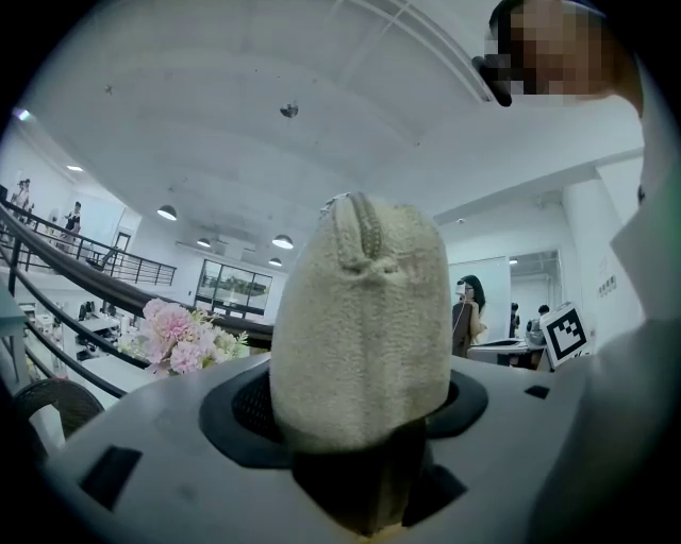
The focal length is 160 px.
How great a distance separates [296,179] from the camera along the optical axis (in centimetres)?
306.5

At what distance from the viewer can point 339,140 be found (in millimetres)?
2204

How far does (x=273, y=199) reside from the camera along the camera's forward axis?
11.937 ft

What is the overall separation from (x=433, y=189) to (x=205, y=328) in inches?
83.11

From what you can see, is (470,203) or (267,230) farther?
(267,230)

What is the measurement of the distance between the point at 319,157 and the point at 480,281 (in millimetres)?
3758

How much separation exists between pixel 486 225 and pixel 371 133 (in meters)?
2.623

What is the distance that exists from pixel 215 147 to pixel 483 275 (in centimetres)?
571.1

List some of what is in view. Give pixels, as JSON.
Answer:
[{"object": "case", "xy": [356, 320]}]

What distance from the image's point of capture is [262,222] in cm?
450.4

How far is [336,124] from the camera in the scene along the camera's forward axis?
192.7cm

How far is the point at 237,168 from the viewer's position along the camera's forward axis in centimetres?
272.4

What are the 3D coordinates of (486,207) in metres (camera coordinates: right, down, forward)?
(1.323, -0.598, 1.158)

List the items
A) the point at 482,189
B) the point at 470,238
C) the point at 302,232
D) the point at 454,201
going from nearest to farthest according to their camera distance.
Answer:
the point at 482,189 → the point at 454,201 → the point at 470,238 → the point at 302,232

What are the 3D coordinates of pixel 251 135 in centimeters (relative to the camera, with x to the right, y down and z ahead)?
(-161.0, -237.1, 207.4)

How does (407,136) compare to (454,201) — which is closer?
(454,201)

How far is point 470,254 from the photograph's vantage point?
2739mm

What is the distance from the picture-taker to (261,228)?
4.866m
